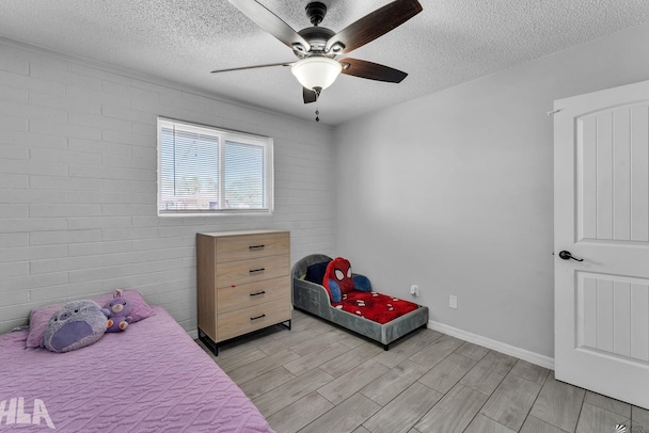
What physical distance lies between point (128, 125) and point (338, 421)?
9.00 feet

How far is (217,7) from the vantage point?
165 centimetres

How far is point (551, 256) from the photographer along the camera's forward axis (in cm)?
225

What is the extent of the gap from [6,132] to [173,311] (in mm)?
1804

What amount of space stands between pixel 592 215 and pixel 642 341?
0.81 metres

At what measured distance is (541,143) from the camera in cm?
227

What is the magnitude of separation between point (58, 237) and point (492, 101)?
366 cm

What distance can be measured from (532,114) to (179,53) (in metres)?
2.79

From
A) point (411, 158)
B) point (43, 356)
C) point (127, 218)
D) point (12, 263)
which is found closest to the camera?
point (43, 356)

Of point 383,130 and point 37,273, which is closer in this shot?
point 37,273

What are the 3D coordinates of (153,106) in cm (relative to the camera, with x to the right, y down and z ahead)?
(-153, -99, 256)

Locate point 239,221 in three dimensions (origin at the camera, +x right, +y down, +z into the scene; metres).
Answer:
(-0.92, 0.05, 3.13)

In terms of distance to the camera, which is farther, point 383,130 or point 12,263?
point 383,130

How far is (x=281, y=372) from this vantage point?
88.0 inches

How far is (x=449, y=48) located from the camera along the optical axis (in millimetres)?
2108

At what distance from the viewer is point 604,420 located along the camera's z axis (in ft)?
5.56

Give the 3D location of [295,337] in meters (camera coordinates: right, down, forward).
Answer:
(-0.29, 1.18, 2.84)

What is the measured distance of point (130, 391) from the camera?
4.29ft

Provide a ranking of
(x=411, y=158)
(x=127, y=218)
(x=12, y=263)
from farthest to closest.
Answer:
1. (x=411, y=158)
2. (x=127, y=218)
3. (x=12, y=263)

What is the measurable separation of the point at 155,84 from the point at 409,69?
224 centimetres

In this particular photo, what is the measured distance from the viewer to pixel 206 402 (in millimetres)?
1239

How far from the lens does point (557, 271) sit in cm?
209

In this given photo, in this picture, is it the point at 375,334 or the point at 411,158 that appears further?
the point at 411,158
